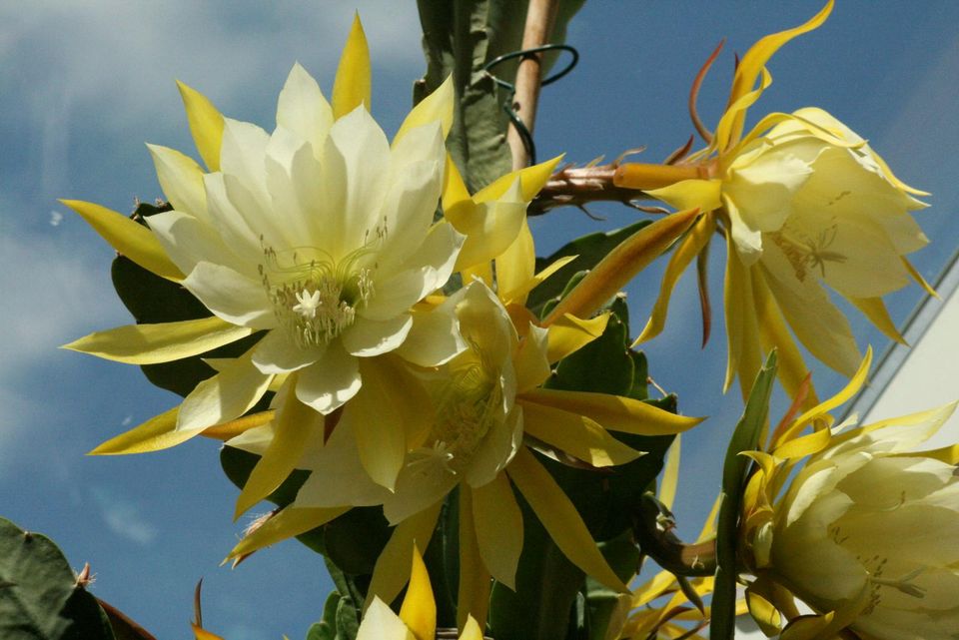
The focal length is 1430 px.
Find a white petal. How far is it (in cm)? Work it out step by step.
Location: (355, 176)
Edge pixels: (353, 250), (357, 108)
Apparent span = sqrt((357 - 353)^2 + (250 - 108)^2) = 142 px
Actual span: about 4.9 cm
Distance from the camera = focal length * actual span / apparent span = 1430 * 4.9 / 142 = 49.3 cm
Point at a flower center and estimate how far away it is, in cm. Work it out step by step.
Location: (315, 293)
Edge pixels: (260, 275), (365, 305)
Apparent span = sqrt((365 - 260)^2 + (305 - 275)^2) = 109 px
Actual span: about 3.8 cm
Distance from the camera = focal length * actual span / apparent span = 1430 * 3.8 / 109 = 49.9 cm
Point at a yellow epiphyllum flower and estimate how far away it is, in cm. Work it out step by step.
Location: (477, 452)
Edge pixels: (233, 552), (696, 420)
Apparent span = sqrt((696 - 233)^2 + (552 - 420)^2) = 481 px
Actual span: about 16.6 cm
Distance from the camera = focal length * actual span / apparent span = 1430 * 16.6 / 481 = 49.4 cm
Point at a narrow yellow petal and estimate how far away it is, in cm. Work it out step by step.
Location: (159, 341)
Edge pixels: (63, 347), (251, 331)
Apparent span = sqrt((251 - 63)^2 + (347 - 331)^2) = 189 px
Actual span: about 6.5 cm
Distance from the camera = focal length * actual span / apparent span = 1430 * 6.5 / 189 = 49.2 cm
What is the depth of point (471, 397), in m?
0.51
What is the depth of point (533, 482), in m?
0.50
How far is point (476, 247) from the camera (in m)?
0.48
